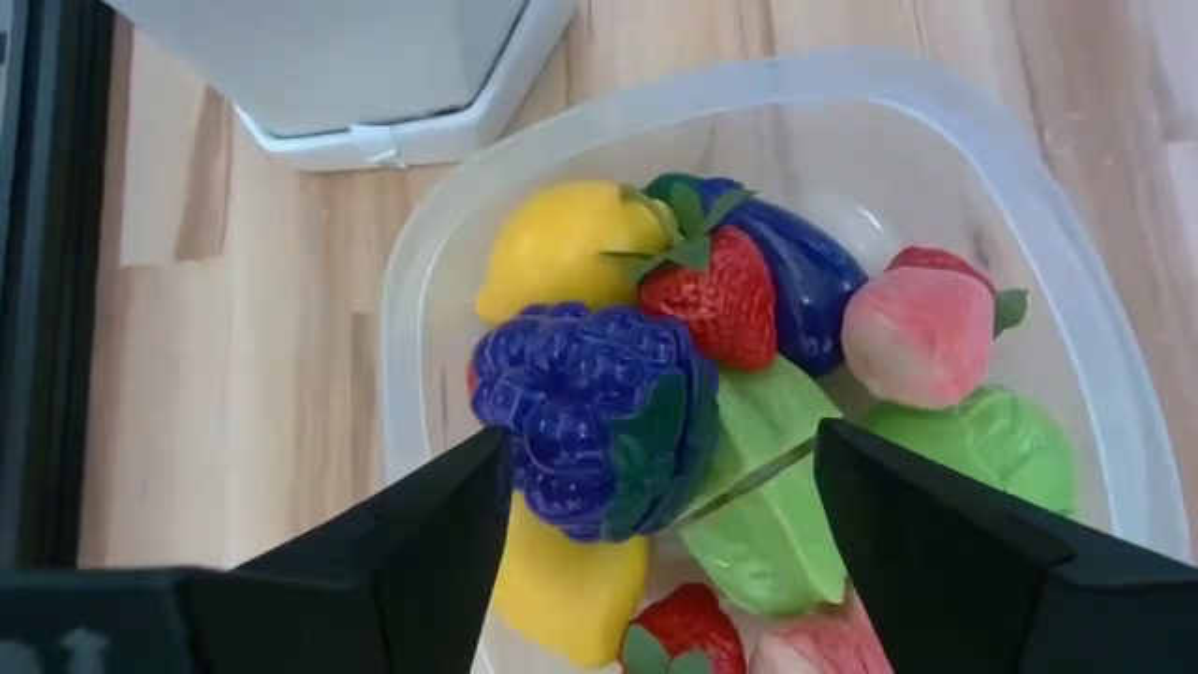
the tupperware near <867, 141> to the produce near <596, 380> dist: 14 cm.
the produce near <596, 380> span across: 5 cm.
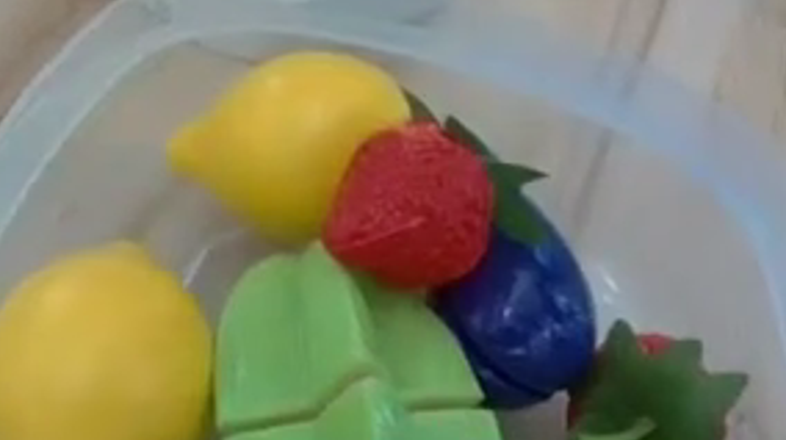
the red strawberry near <410, 217> span across: 3 cm.
